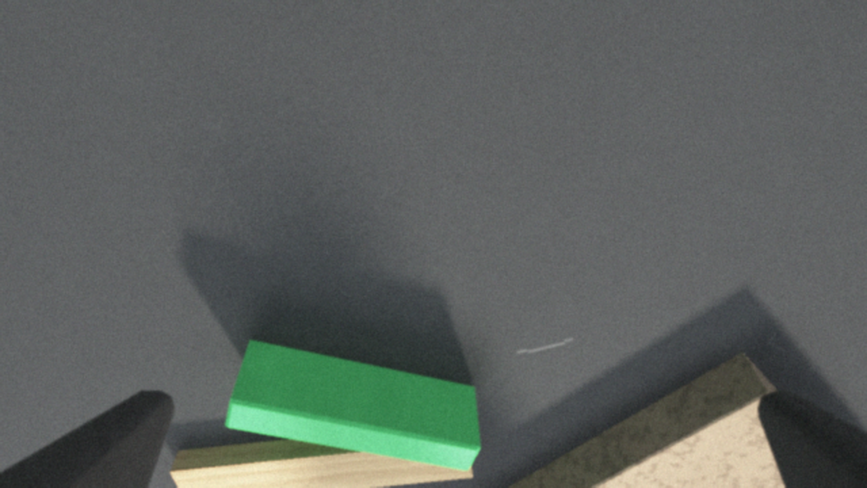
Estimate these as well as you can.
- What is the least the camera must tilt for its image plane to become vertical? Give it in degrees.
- Approximately 57 degrees.
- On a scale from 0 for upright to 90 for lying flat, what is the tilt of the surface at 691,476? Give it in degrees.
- Approximately 90 degrees.
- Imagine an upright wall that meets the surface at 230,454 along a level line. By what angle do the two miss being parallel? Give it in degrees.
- Approximately 0 degrees.
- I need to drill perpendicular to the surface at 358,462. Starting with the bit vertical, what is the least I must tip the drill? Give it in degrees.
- Approximately 0 degrees.
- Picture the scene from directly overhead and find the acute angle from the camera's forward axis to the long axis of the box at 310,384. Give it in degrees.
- Approximately 71 degrees.
